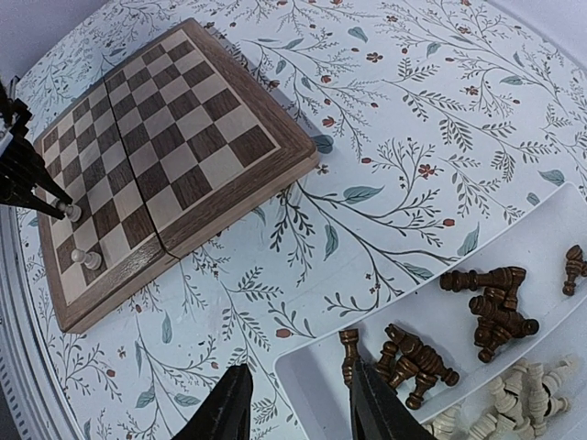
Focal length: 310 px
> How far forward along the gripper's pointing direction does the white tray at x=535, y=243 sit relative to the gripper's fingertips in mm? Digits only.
110
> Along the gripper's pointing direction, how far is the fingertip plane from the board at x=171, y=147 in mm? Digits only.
203
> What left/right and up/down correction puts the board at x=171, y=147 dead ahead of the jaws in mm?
111 left and 33 up
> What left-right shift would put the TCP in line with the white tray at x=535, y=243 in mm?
193 right
